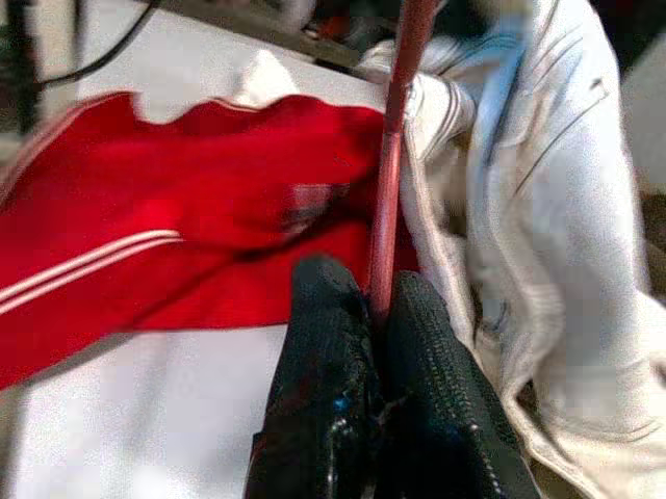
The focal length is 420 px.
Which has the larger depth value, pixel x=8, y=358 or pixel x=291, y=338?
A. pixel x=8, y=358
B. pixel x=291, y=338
A
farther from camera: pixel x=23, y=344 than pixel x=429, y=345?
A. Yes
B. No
A
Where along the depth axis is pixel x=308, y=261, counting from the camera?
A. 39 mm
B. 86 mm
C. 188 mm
B
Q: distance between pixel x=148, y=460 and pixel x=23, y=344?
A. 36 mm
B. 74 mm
B
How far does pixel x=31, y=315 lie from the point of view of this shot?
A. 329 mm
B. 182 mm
B
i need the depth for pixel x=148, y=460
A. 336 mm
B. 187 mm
B
